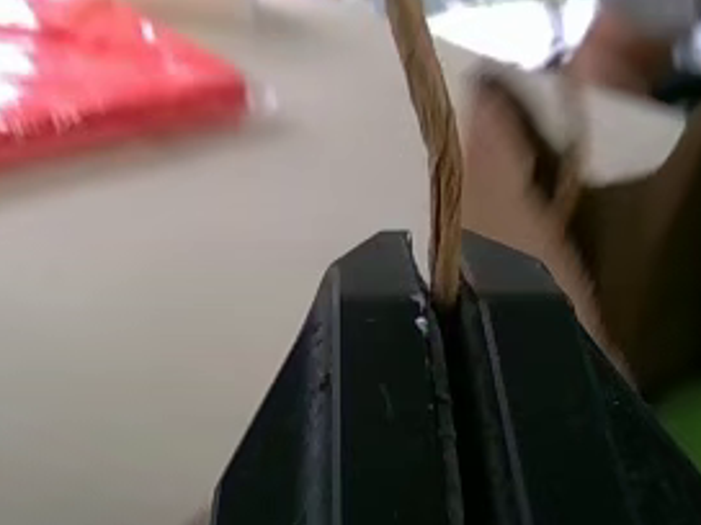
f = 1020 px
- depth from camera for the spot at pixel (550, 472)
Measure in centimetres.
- 6.2 centimetres, roughly.
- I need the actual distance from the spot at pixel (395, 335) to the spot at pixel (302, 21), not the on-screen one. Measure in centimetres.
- Roughly 73.2 centimetres in a straight line.
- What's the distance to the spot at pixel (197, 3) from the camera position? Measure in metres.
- About 0.658 metres.
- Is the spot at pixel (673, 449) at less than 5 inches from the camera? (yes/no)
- Yes
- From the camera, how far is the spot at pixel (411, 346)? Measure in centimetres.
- Estimated at 7.1 centimetres.
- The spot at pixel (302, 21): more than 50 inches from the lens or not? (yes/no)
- No
